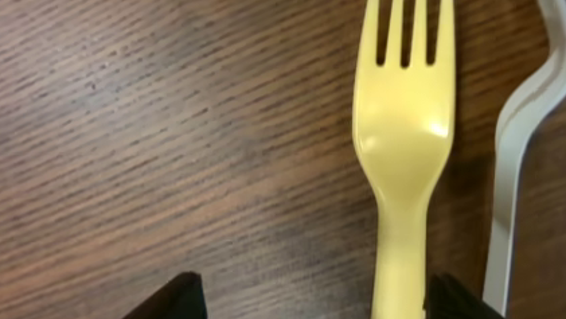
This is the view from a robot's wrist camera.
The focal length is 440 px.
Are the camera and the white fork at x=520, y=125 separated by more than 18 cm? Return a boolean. false
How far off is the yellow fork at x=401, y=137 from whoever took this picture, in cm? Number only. 10.8
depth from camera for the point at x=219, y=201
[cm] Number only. 12.8
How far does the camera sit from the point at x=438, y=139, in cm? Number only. 10.6
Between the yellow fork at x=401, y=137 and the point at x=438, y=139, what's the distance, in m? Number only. 0.009
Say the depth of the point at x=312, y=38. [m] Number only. 0.112
